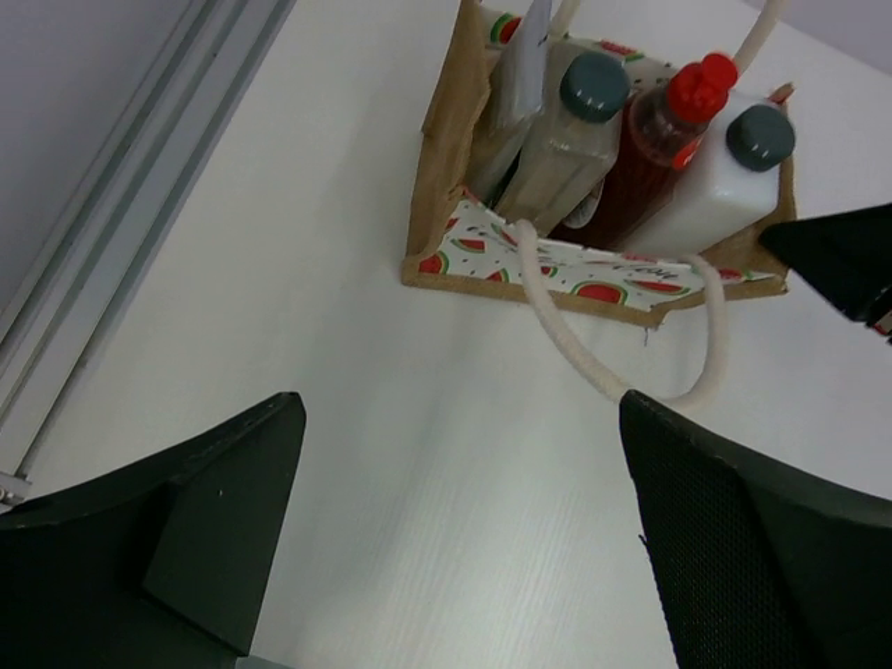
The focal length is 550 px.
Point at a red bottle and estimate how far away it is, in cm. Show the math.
Pixel: (666, 119)
Endpoints: (622, 135), (681, 172)
Apparent span = √((681 - 622)² + (172 - 135)²) = 70 px
True span ≈ 4.0 cm
Distance from the camera = focal length · true span / apparent span = 550 · 4.0 / 70 = 31.4 cm
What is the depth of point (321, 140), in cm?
43.8
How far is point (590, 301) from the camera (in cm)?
44.4
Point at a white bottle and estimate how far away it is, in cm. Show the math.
Pixel: (726, 191)
Endpoints: (687, 169), (757, 220)
Apparent span = √((757 - 687)² + (220 - 169)²) = 87 px
True span ≈ 5.2 cm
Distance from the camera = focal length · true span / apparent span = 550 · 5.2 / 87 = 32.9 cm
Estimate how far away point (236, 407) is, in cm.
38.9
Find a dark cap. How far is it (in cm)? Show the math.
Pixel: (760, 138)
Endpoints: (738, 161), (784, 116)
Apparent span = √((784 - 738)² + (161 - 116)²) = 64 px
True span ≈ 3.5 cm
Distance from the camera = focal length · true span / apparent span = 550 · 3.5 / 64 = 30.1 cm
